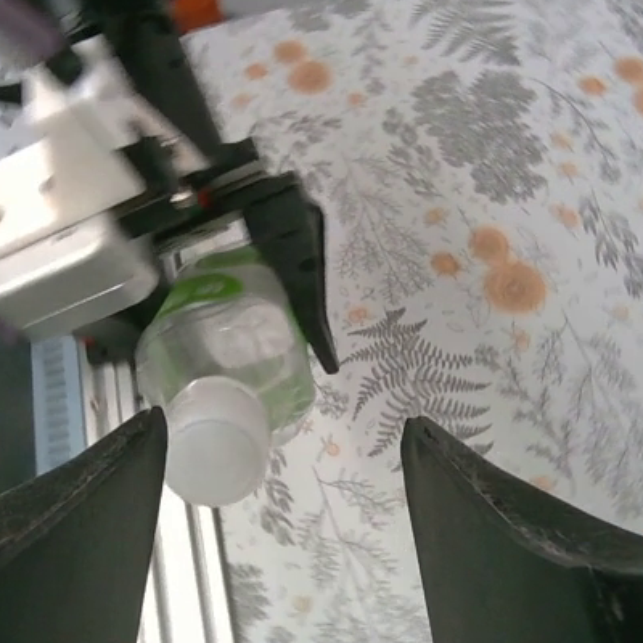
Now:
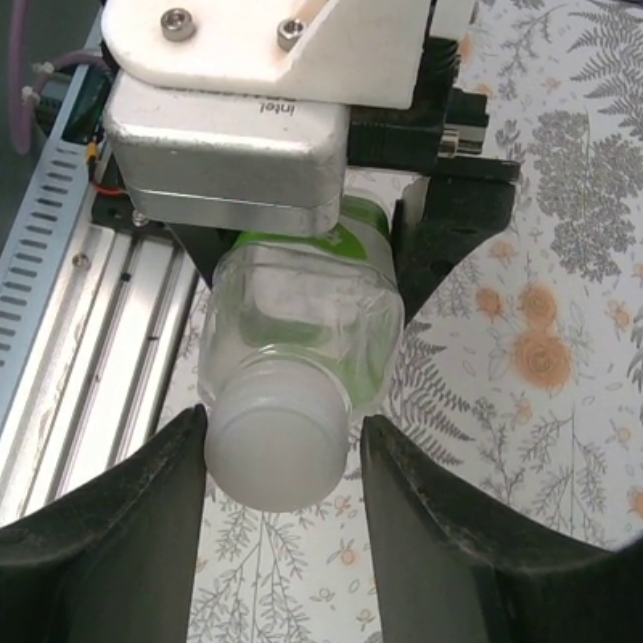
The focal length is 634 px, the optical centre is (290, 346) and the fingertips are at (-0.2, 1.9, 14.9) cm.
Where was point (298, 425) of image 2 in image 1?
[216, 428]
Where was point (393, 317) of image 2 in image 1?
[273, 322]
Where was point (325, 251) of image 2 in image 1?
[210, 300]
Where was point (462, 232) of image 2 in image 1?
[286, 239]
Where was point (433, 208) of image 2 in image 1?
[255, 231]
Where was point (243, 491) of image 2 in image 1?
[191, 488]
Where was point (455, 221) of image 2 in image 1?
[273, 231]
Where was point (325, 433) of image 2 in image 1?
[238, 426]
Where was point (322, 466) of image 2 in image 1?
[241, 454]
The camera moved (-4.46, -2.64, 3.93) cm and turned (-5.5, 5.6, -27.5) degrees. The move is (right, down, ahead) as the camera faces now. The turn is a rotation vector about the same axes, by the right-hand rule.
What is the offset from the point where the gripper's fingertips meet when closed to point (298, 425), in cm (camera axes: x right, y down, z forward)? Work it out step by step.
Same point in image 1: (216, 428)
Lens distortion: small
Corrected for the turn = (216, 428) rotated by (5.5, -5.6, 27.5) degrees = (139, 311)
Parallax in x = 139 − 298 = -159 px
Pixels from centre = 139 − 290 = -151 px
Depth = (focal length × move right − pixels from centre × move ahead) ÷ parallax = (634 × (-4.46) − (-151) × 3.93) ÷ (-159) = (-2827.64 − (-593.43)) ÷ (-159) = -2234.21 ÷ (-159) = 14.1 cm
Right of the camera = (x − centre x) × depth ÷ focal length = (298 − 290) × 14.1 ÷ 634 = 0.2 cm
Down from the camera = (y − centre y) × depth ÷ focal length = (425 − 346) × 14.1 ÷ 634 = 1.8 cm
Offset = (right, down, depth) − fingertips = (0.2, 1.8, 14.1) − (-0.2, 1.9, 14.9) = (0.4, -0.1, -0.8) cm
Between the fingers? yes
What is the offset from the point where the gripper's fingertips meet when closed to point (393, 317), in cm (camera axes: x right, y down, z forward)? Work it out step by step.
Same point in image 1: (273, 322)
Lens distortion: small
Corrected for the turn = (273, 322) rotated by (5.5, -5.6, 27.5) degrees = (240, 243)
Parallax in x = 240 − 393 = -153 px
Pixels from centre = 240 − 290 = -50 px
Depth = (focal length × move right − pixels from centre × move ahead) ÷ parallax = (634 × (-4.46) − (-50) × 3.93) ÷ (-153) = (-2827.64 − (-196.5)) ÷ (-153) = -2631.14 ÷ (-153) = 17.2 cm
Right of the camera = (x − centre x) × depth ÷ focal length = (393 − 290) × 17.2 ÷ 634 = 2.8 cm
Down from the camera = (y − centre y) × depth ÷ focal length = (317 − 346) × 17.2 ÷ 634 = -0.8 cm
Offset = (right, down, depth) − fingertips = (2.8, -0.8, 17.2) − (-0.2, 1.9, 14.9) = (3.0, -2.7, 2.3) cm
Between the fingers? no
